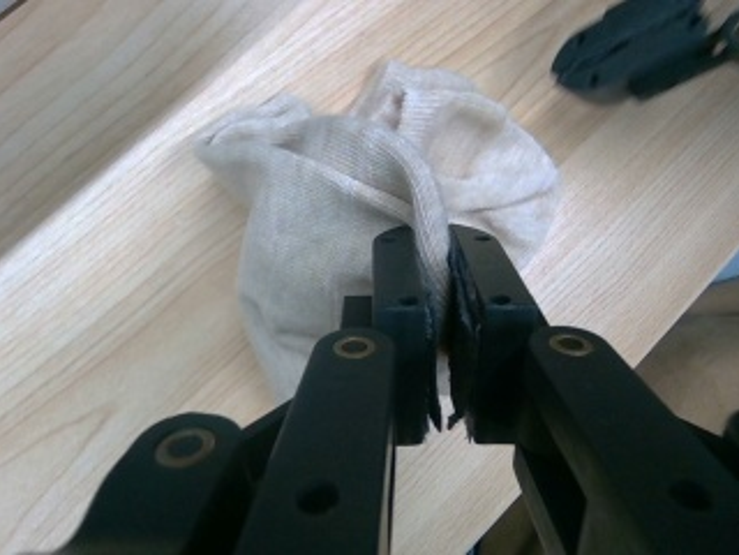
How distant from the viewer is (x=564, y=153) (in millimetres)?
180

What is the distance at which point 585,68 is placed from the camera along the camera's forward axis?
14.4cm

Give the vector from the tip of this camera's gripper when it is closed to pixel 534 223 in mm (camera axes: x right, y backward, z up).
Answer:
(40, -51, 26)

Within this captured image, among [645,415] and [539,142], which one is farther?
[539,142]

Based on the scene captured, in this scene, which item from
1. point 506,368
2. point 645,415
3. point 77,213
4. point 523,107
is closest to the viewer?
point 645,415

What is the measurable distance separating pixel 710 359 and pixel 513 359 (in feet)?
0.649

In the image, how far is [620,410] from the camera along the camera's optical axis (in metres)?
0.061

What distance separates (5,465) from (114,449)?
28mm

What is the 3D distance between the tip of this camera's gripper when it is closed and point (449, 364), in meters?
0.015

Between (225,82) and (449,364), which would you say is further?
(225,82)

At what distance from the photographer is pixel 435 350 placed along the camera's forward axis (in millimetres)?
95

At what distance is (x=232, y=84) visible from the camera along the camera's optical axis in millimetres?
155

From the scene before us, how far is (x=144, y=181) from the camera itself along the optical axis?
151 millimetres

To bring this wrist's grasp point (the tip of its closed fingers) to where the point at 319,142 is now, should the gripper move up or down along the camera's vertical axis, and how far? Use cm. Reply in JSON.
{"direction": "up", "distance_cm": 3.9}

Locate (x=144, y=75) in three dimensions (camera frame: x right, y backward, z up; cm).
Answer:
(-6.6, -14.9, 5.9)

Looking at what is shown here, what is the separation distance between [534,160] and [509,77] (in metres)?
0.037

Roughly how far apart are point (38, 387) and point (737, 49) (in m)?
0.210

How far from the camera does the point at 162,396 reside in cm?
15.6

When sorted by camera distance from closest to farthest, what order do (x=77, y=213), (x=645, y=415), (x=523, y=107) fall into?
(x=645, y=415)
(x=77, y=213)
(x=523, y=107)

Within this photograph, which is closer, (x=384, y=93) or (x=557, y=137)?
(x=384, y=93)

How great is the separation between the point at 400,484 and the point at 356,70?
0.140 metres

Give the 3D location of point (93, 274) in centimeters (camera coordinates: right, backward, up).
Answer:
(-8.0, -15.0, 0.1)

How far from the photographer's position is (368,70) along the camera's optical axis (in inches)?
6.44

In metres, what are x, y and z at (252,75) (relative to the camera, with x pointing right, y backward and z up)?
(-0.036, -0.156, 0.062)

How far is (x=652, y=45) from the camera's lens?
0.132 metres

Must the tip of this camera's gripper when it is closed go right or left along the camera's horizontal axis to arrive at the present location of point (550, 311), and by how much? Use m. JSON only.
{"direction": "right", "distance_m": 0.052}

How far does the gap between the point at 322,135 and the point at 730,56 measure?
0.107m
